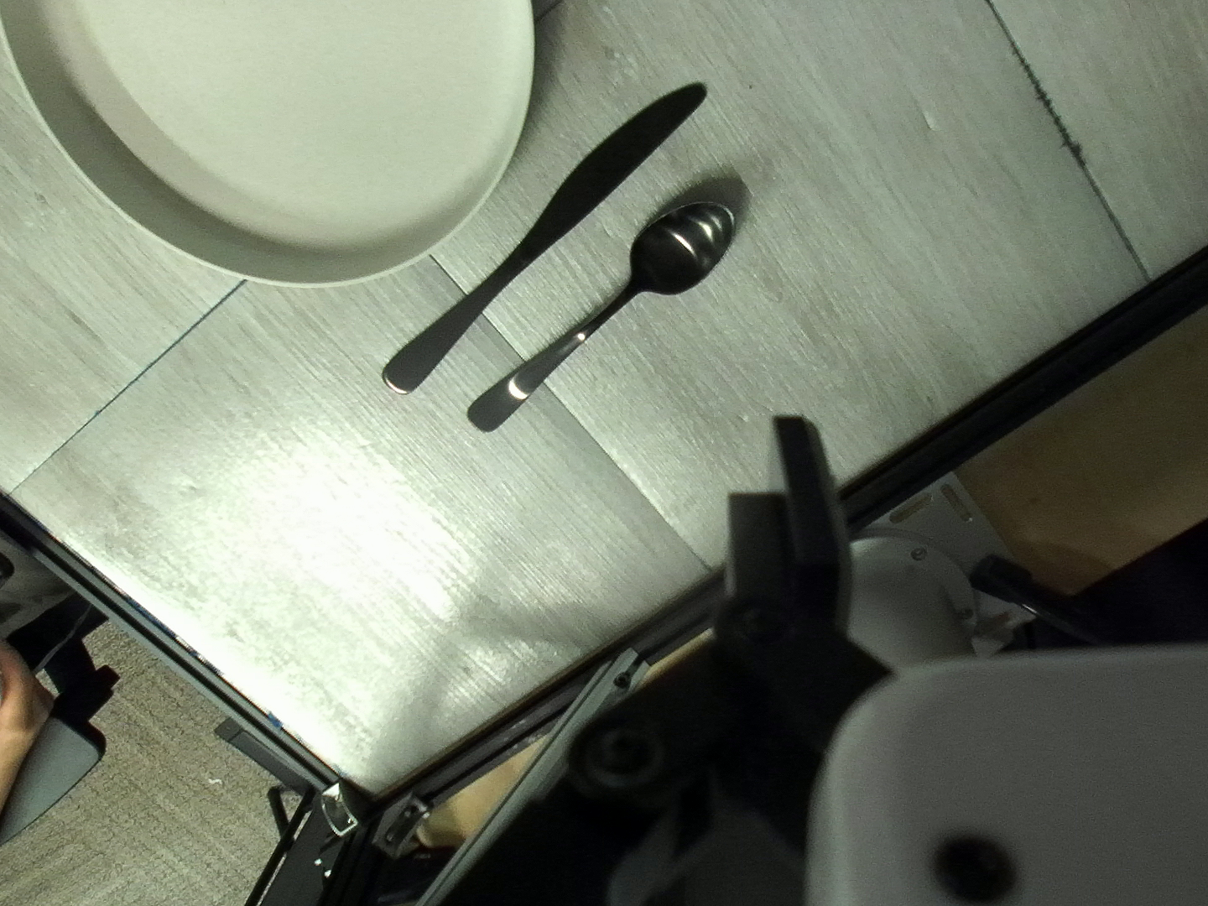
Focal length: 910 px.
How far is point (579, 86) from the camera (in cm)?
46.4
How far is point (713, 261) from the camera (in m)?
0.487
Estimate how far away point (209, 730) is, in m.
1.834
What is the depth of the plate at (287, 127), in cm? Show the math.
Actual size ≈ 22.7 cm
Edge pixels: (58, 142), (516, 142)
Apparent size = 516 − 58 = 458 px
Distance = focal length × actual size / apparent size = 910 × 22.7 / 458 = 45.1 cm
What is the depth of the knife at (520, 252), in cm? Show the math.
Actual size ≈ 23.7 cm
Edge pixels: (388, 384), (689, 85)
Apparent size = √((689 − 388)² + (384 − 85)²) = 424 px
Distance = focal length × actual size / apparent size = 910 × 23.7 / 424 = 50.9 cm
